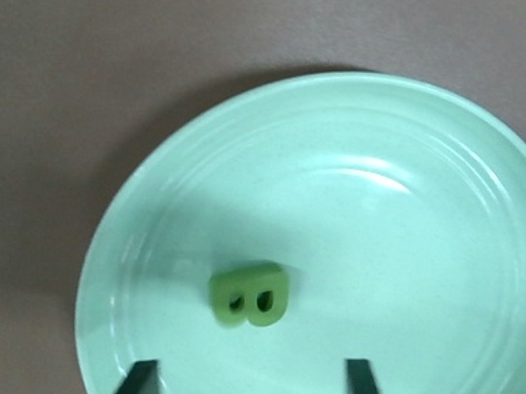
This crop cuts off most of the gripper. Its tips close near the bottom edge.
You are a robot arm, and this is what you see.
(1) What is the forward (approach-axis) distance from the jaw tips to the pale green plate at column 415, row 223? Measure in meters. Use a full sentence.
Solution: To be level with the pale green plate at column 415, row 223, the gripper must still advance 0.057 meters.
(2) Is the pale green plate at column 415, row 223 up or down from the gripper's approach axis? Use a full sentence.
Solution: In gripper coordinates, the vertical direction toward the pale green plate at column 415, row 223 is up.
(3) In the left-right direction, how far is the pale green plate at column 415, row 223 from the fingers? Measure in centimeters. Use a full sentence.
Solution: The side-to-side move that centers the gripper on the pale green plate at column 415, row 223 is 6.4 centimeters to the right.
